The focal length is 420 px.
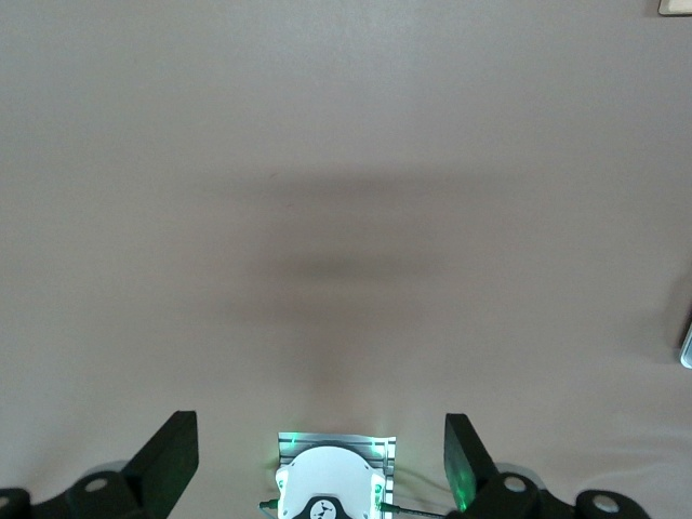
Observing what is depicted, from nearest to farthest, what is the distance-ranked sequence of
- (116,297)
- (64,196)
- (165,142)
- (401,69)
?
(401,69)
(165,142)
(64,196)
(116,297)

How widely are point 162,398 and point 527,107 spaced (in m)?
0.67

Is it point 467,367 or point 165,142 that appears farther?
point 467,367

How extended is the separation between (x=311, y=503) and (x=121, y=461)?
14.59 inches

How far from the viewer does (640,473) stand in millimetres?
696

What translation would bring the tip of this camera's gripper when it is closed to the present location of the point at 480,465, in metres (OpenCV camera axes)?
(0.047, -0.007, -0.049)

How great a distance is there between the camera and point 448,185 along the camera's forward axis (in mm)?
518

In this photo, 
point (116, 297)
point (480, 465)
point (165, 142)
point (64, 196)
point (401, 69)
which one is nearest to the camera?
point (480, 465)

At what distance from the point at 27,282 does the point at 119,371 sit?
18.4cm

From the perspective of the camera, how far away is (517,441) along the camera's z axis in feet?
2.23

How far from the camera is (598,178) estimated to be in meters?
0.51

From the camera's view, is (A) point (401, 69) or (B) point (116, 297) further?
(B) point (116, 297)

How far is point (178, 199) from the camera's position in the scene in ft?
1.77

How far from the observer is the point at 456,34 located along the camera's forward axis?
45.0cm

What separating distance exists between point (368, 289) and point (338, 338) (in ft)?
0.30

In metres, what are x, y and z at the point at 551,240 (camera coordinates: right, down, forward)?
(0.262, -0.030, 0.540)

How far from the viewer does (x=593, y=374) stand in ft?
2.04

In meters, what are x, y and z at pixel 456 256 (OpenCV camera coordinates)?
(0.142, -0.010, 0.555)

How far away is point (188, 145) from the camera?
1.677 feet

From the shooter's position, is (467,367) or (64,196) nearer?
(64,196)

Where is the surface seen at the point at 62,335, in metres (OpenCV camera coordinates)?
(-0.438, 0.109, 0.634)

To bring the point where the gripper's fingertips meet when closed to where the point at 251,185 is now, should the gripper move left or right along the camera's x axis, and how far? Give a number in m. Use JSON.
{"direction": "left", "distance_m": 0.113}

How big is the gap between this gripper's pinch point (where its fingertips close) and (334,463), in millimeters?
566

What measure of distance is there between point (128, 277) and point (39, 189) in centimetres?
15.5

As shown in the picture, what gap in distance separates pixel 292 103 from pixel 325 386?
0.41 metres

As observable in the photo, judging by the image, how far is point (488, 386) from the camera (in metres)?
0.64

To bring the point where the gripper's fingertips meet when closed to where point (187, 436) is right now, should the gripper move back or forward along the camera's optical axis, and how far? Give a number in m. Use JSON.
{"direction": "back", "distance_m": 0.022}
